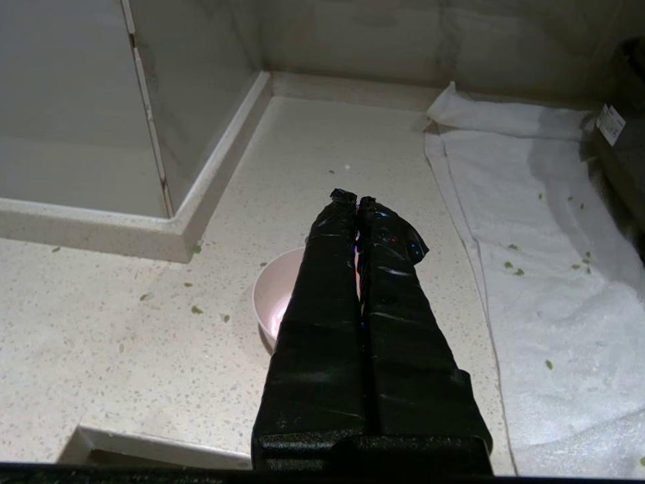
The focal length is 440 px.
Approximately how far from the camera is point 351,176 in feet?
1.900

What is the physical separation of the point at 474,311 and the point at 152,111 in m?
0.336

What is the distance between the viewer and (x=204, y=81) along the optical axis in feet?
1.541

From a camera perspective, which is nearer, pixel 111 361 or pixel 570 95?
pixel 111 361

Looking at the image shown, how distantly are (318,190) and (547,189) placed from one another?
0.292m

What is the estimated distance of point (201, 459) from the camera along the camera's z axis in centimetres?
31.4

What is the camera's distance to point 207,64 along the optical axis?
0.474 metres

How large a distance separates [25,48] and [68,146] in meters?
0.083

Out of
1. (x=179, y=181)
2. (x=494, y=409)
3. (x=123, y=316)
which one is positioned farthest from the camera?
(x=179, y=181)

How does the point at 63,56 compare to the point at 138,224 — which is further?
the point at 138,224

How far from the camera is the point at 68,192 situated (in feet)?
1.372

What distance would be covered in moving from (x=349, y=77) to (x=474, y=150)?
245 mm

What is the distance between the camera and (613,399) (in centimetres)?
35.4

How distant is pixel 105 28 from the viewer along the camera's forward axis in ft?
1.029

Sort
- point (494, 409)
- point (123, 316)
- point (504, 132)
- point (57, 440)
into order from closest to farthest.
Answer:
point (57, 440)
point (494, 409)
point (123, 316)
point (504, 132)

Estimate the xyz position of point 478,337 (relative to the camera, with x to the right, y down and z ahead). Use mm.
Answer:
(140, 86, 398)

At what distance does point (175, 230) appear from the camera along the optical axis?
0.420 meters

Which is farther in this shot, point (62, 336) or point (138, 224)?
point (138, 224)

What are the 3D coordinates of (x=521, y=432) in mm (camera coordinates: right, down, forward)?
(149, 143, 331)

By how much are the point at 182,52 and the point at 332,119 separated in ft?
1.066

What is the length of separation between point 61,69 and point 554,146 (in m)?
0.607

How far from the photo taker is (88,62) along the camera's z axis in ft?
1.088

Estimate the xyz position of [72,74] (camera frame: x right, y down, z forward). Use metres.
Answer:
(-0.194, -0.130, 0.339)
